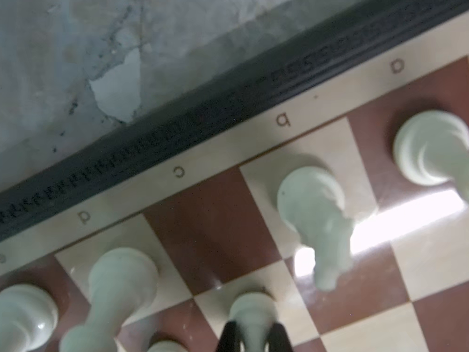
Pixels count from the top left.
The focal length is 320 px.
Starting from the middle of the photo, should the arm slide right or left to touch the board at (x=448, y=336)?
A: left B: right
B
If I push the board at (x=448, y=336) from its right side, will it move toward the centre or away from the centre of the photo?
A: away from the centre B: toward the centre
B
